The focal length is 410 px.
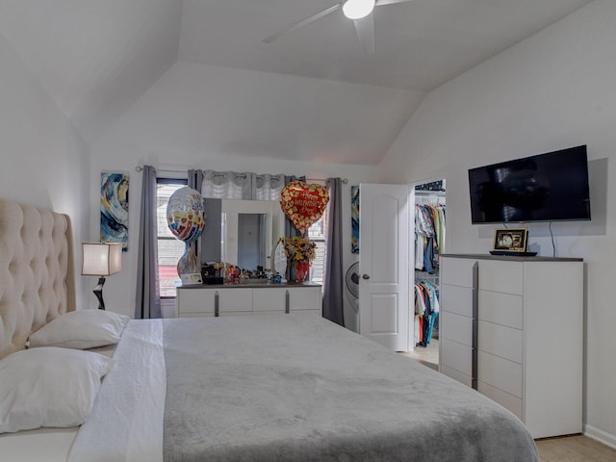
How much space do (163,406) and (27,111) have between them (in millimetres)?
1789

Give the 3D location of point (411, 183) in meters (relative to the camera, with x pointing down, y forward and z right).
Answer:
(-0.56, 4.86, 1.23)

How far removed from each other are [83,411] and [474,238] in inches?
134

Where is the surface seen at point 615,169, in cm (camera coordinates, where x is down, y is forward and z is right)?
(-39, 261, 196)

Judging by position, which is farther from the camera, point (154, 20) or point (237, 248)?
point (237, 248)

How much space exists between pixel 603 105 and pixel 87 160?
4454 mm

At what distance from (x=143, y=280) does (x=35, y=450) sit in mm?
3401

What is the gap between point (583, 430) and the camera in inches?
109

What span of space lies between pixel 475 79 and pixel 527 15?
890mm

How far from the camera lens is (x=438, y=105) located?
4430mm

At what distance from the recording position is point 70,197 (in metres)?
3.38

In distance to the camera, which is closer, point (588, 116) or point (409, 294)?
point (588, 116)

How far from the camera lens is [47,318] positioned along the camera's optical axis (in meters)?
2.39

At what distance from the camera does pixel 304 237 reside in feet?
16.4

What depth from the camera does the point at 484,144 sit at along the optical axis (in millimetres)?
3725

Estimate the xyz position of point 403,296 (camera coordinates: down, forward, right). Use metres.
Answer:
(0.78, 4.87, 1.14)

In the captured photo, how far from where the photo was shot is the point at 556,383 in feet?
8.91

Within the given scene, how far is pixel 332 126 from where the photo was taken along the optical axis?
4852 mm

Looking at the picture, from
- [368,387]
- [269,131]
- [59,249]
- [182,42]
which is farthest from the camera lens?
[269,131]

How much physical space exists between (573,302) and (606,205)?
68 centimetres

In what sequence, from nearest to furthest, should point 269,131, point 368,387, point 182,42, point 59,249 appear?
1. point 368,387
2. point 59,249
3. point 182,42
4. point 269,131

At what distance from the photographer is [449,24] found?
3.14m

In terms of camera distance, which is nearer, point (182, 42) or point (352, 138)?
point (182, 42)
